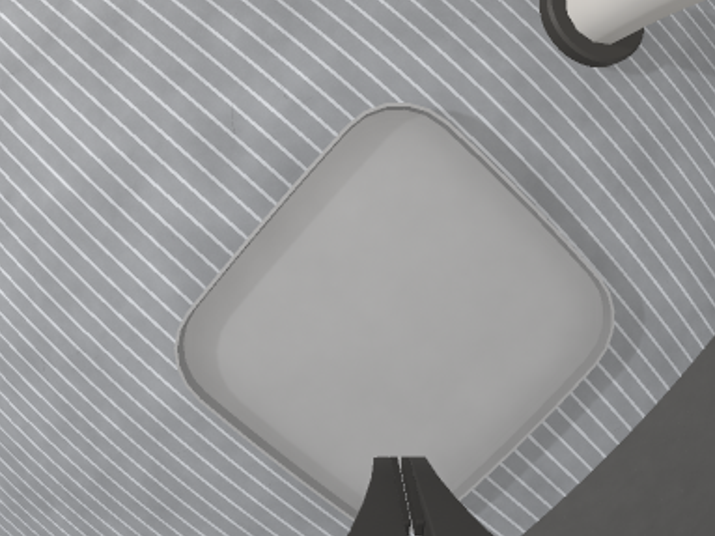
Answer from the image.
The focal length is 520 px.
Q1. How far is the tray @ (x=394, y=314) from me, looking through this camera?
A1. I'd estimate 40.1cm.

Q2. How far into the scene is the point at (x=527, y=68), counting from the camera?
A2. About 37.9cm.

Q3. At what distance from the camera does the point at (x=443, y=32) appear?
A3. Maybe 37.5cm.

